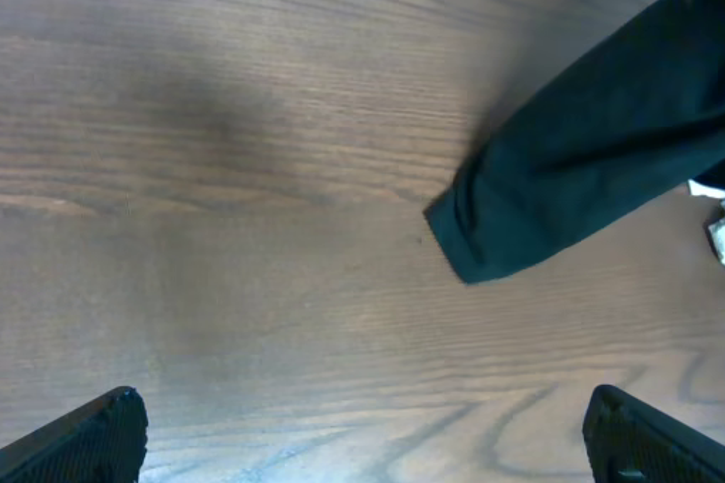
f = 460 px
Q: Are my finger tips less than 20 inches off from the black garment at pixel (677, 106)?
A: Yes
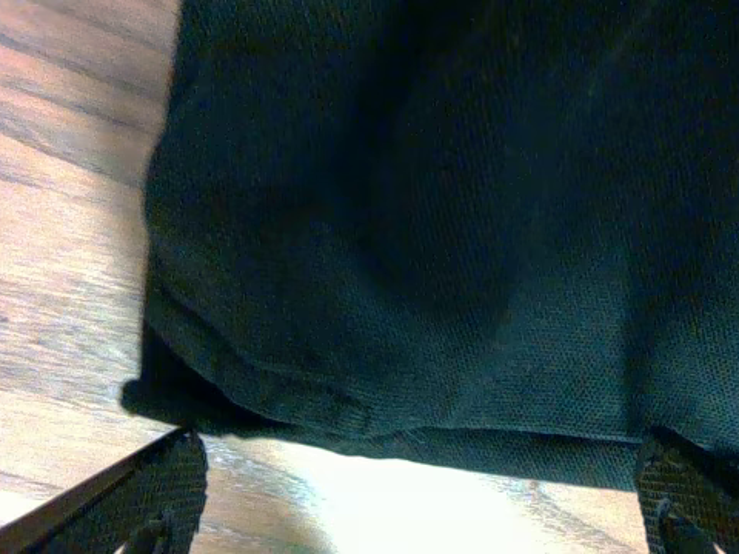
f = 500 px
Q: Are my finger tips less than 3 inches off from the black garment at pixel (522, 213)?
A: Yes
